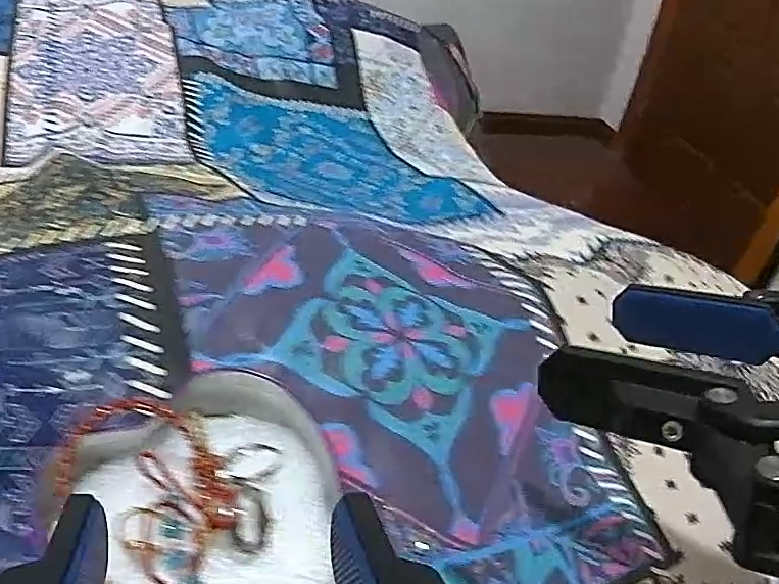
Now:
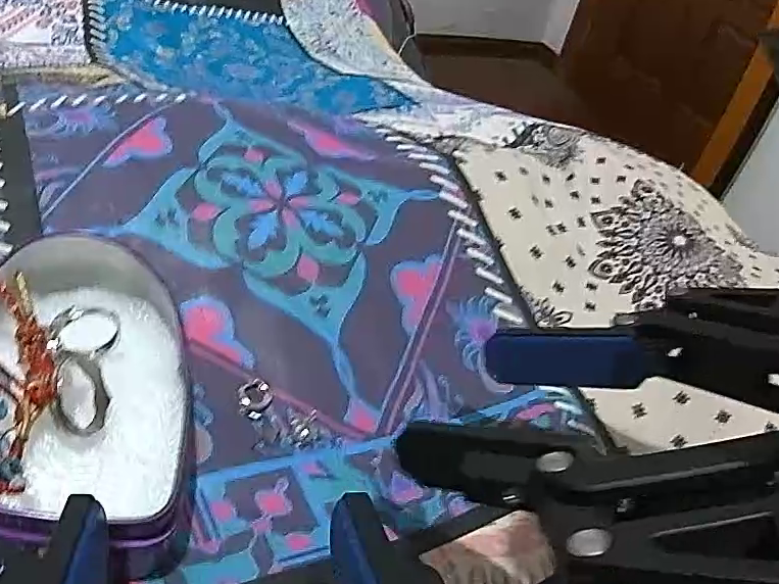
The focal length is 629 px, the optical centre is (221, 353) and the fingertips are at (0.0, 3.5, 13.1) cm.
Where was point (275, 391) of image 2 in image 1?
[394, 508]
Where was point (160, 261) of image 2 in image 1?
[299, 389]
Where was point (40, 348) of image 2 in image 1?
[217, 478]
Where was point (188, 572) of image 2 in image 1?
out of view
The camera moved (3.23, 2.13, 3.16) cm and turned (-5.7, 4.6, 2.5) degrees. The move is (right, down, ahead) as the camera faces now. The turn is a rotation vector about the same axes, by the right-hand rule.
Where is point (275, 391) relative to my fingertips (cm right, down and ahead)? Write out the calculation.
Match in image 1: (394, 508)
Lens distortion: too large to triangulate
Depth by eye ≈ 20.8 cm
Right of the camera = (x − centre x) × depth / focal length = (275 − 221) × 20.8 / 629 = 1.8 cm
Down from the camera = (y − centre y) × depth / focal length = (391 − 353) × 20.8 / 629 = 1.3 cm
Offset = (right, down, depth) − fingertips = (1.8, 1.3, 20.8) − (0.0, 3.5, 13.1) = (1.8, -2.2, 7.7) cm
If I closed now, would that point be between the fingertips? no
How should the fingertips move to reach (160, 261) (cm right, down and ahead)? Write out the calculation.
Match in image 1: (299, 389)
Lens distortion: small
Without the rotation = (299, 389) rotated by (5.7, -4.6, -2.5) degrees = (248, 324)
Disparity in x = 248 − 160 = 88 px
Pixels from centre = 248 − 221 = 27 px
Depth = (focal length × move right − pixels from centre × move ahead) / disparity = (629 × 3.23 − 27 × 3.16) / 88 = (2031.67 − 85.32) / 88 = 1946.35 / 88 = 22.1 cm
Right of the camera = (x − centre x) × depth / focal length = (160 − 221) × 22.1 / 629 = -2.1 cm
Down from the camera = (y − centre y) × depth / focal length = (261 − 353) × 22.1 / 629 = -3.2 cm
Offset = (right, down, depth) − fingertips = (-2.1, -3.2, 22.1) − (0.0, 3.5, 13.1) = (-2.1, -6.7, 9.0) cm
If I closed now, would that point be between the fingertips? no
